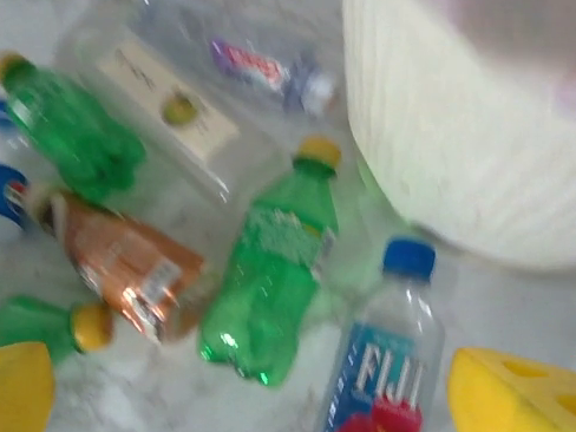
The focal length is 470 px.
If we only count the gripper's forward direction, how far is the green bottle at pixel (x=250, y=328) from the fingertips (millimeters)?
Ignoring sideways offset, the green bottle at pixel (x=250, y=328) is ahead of the fingertips along the gripper's axis by 141 mm.

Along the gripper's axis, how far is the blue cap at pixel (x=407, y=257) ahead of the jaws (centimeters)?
Along the gripper's pointing direction, the blue cap at pixel (x=407, y=257) lies ahead of the fingertips by 16.9 cm.

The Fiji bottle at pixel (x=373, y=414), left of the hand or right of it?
To reach the Fiji bottle at pixel (x=373, y=414), the hand has to go right.

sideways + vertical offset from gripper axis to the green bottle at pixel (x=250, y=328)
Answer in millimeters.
In the end effector's frame, pointing the fingers straight at the green bottle at pixel (x=250, y=328) calls for a shift of 1 mm left and 112 mm down.

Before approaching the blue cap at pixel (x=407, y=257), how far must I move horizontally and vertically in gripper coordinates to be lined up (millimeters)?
Aligning the claw with the blue cap at pixel (x=407, y=257) in gripper coordinates takes 93 mm right and 81 mm down.

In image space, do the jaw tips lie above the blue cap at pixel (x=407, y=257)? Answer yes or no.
No.

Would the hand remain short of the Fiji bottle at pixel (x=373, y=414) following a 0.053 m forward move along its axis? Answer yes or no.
yes

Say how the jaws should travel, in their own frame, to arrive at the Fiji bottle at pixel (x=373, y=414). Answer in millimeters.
The hand-frame displacement from the fingertips to the Fiji bottle at pixel (x=373, y=414) is 63 mm right, 134 mm down and 101 mm forward.

